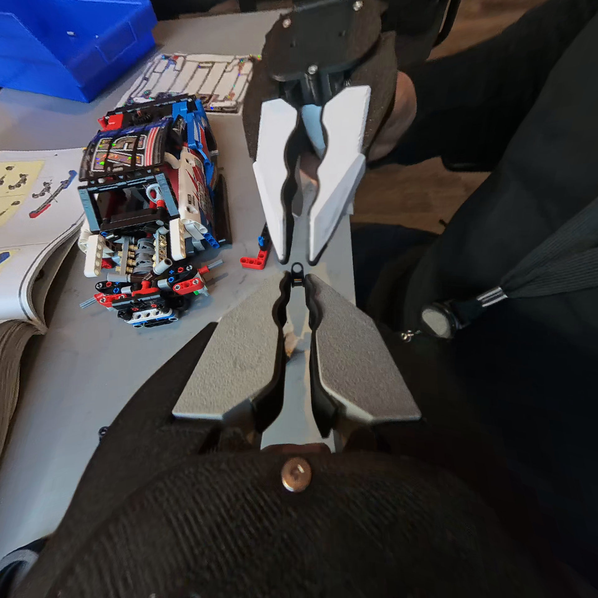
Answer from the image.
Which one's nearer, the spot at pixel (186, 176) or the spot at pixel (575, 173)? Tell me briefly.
the spot at pixel (575, 173)

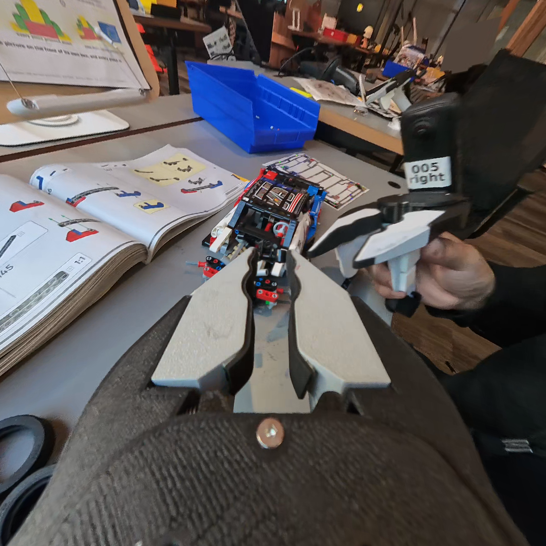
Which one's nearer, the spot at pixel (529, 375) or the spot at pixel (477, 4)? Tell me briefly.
the spot at pixel (529, 375)

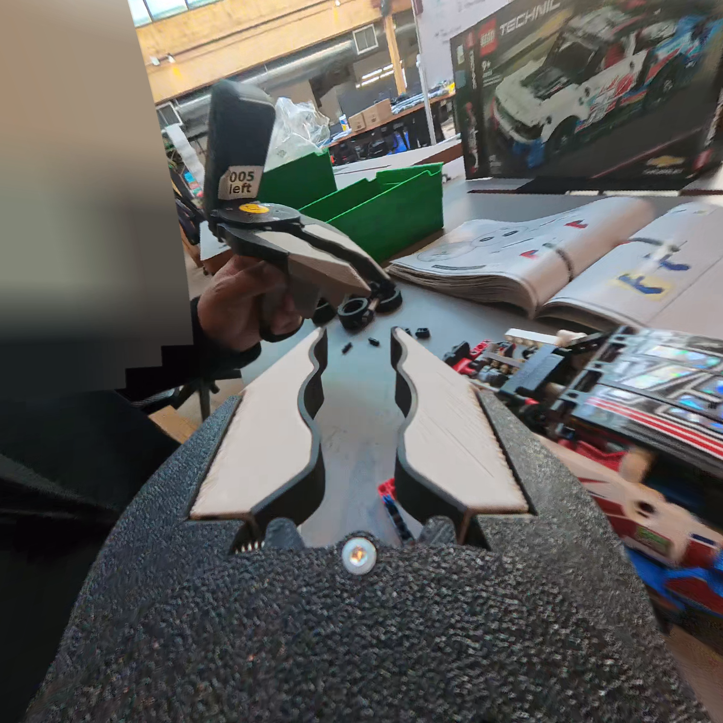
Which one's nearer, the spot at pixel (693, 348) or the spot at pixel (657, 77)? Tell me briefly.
the spot at pixel (693, 348)

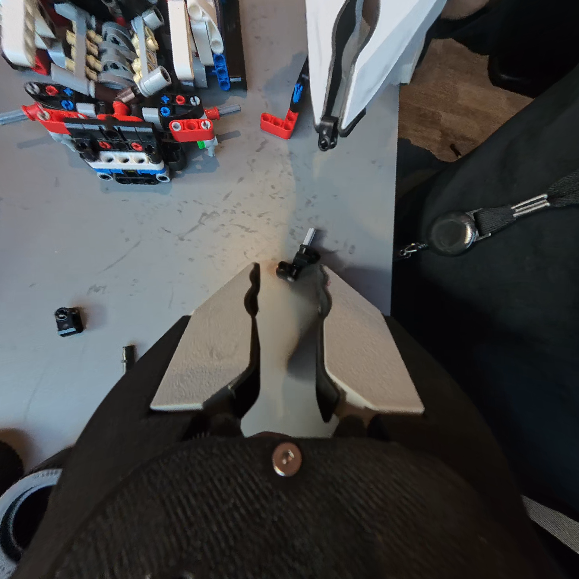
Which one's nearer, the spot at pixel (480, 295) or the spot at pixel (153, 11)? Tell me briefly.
the spot at pixel (153, 11)

